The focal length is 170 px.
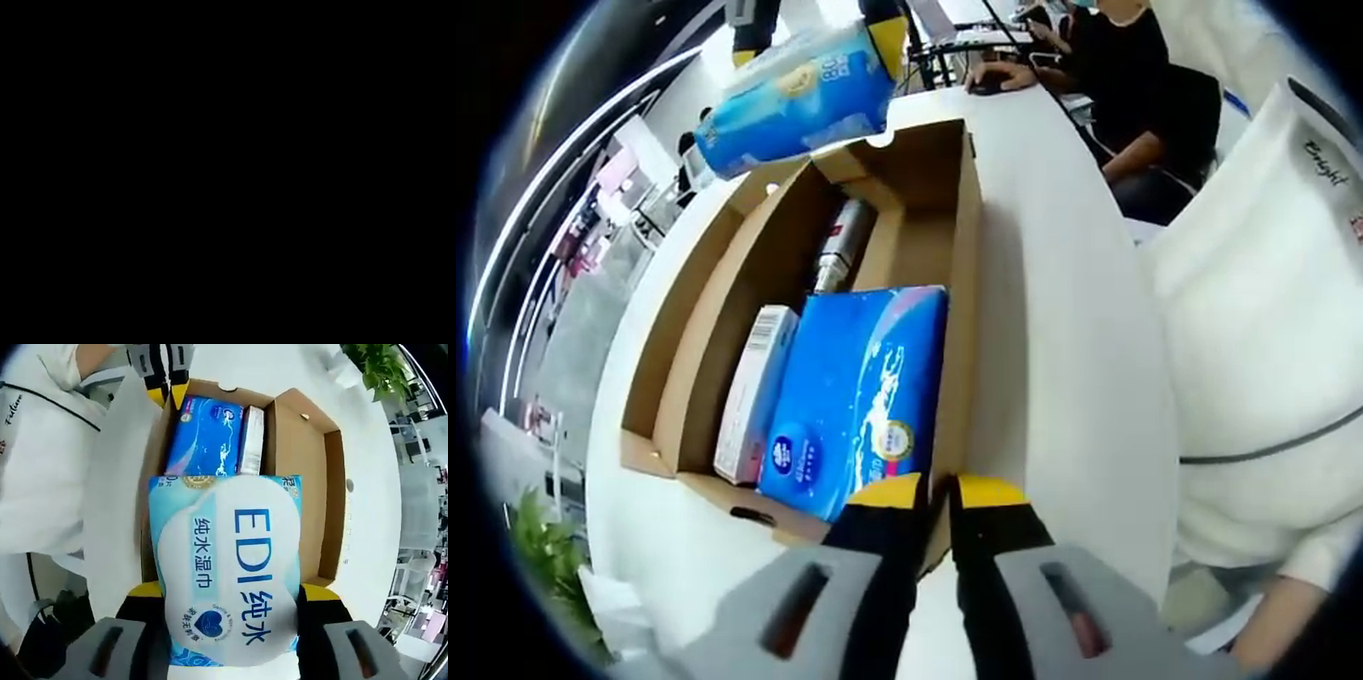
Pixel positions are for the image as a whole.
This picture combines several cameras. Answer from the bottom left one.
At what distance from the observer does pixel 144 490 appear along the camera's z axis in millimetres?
255

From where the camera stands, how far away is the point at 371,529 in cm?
41.6

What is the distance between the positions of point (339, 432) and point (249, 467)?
0.717 feet

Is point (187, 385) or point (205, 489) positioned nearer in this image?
point (205, 489)

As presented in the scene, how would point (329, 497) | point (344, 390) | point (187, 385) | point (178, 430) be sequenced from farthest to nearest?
point (344, 390)
point (329, 497)
point (178, 430)
point (187, 385)

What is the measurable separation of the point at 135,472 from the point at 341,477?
36.5cm

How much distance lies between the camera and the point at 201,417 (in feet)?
0.711

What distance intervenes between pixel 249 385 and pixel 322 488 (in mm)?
273

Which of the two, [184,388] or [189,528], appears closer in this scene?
[189,528]

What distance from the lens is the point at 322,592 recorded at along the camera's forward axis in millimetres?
78

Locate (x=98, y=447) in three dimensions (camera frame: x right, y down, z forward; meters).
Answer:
(-0.228, -0.115, 0.230)

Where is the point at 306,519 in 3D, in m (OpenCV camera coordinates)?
(0.132, 0.012, 0.251)

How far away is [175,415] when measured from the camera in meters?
0.222

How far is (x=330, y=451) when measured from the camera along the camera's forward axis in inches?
10.82

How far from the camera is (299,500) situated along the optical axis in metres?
0.086

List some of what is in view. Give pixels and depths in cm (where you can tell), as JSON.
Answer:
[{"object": "potted plant", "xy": [372, 354]}, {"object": "light blue wet-wipe pack", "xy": [227, 561], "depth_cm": 7.5}]

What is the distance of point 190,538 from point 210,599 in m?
0.030

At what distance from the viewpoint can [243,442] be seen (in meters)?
0.230
